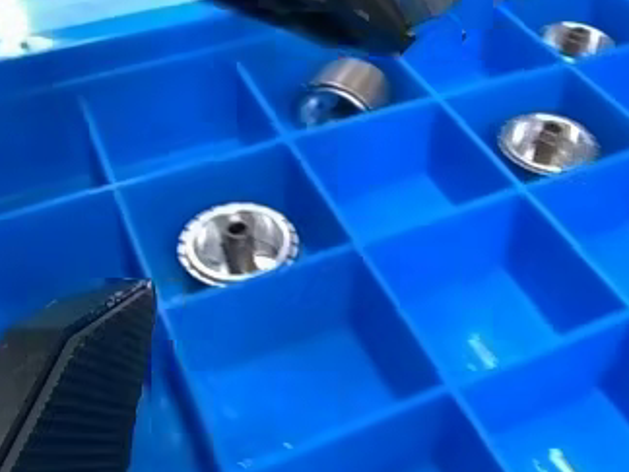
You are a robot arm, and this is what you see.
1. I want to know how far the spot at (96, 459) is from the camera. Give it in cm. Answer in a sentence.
The spot at (96, 459) is at a depth of 8.2 cm.
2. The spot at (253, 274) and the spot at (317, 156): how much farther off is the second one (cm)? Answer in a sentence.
The extra depth of the spot at (317, 156) over the spot at (253, 274) is 4.4 cm.
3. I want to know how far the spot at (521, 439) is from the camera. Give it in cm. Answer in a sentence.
Seen from the camera, the spot at (521, 439) lies at a depth of 21.4 cm.
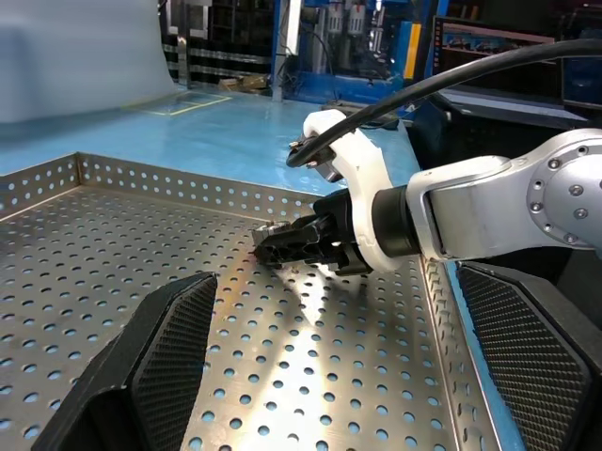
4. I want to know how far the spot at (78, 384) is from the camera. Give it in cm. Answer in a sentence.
The spot at (78, 384) is at a depth of 6.2 cm.
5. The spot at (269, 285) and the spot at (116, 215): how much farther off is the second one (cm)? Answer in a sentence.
The extra depth of the spot at (116, 215) over the spot at (269, 285) is 7.0 cm.
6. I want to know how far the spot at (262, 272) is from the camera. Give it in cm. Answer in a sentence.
Seen from the camera, the spot at (262, 272) lies at a depth of 29.2 cm.
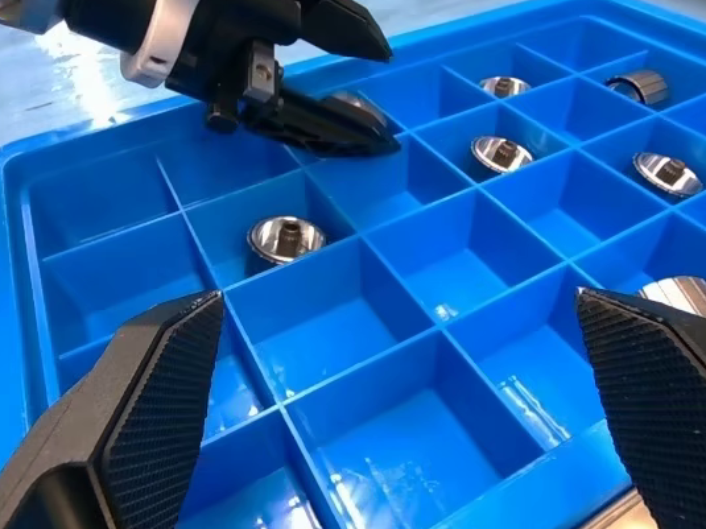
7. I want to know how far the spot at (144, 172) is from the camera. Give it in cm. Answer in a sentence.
The spot at (144, 172) is at a depth of 23.6 cm.
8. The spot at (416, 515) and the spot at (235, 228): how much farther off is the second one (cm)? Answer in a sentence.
The extra depth of the spot at (235, 228) over the spot at (416, 515) is 6.1 cm.
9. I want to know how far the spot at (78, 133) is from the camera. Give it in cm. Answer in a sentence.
Seen from the camera, the spot at (78, 133) lies at a depth of 21.7 cm.
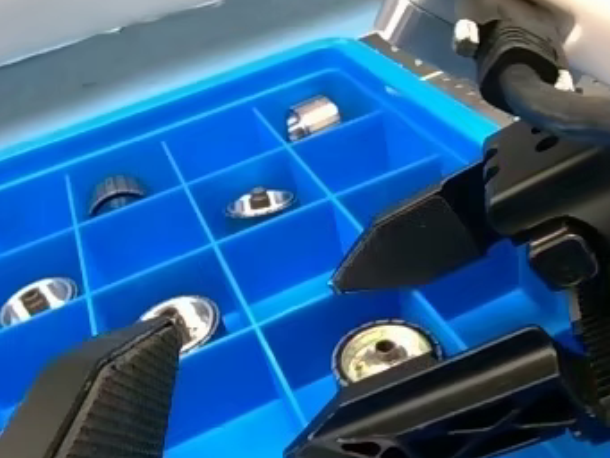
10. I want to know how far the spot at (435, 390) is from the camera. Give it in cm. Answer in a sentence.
The spot at (435, 390) is at a depth of 15.2 cm.
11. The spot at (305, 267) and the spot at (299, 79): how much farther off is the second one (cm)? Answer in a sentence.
The extra depth of the spot at (299, 79) over the spot at (305, 267) is 7.0 cm.
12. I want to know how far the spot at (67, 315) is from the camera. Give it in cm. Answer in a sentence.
Seen from the camera, the spot at (67, 315) lies at a depth of 25.8 cm.
